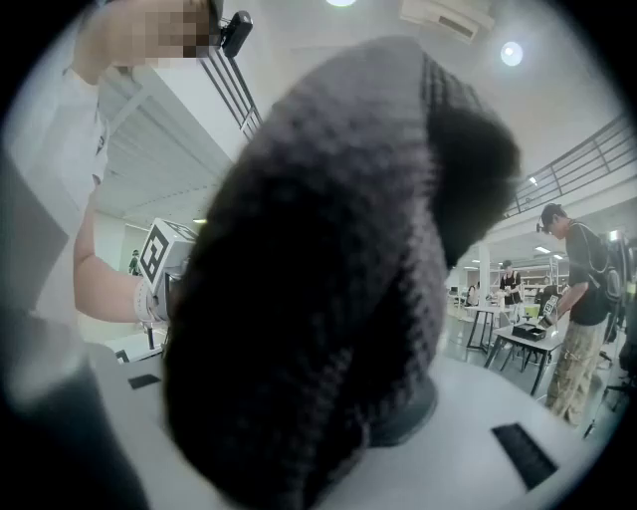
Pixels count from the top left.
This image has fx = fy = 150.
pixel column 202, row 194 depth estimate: 2.25 m
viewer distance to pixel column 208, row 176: 1.80 m
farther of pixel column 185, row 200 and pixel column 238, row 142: pixel column 185, row 200
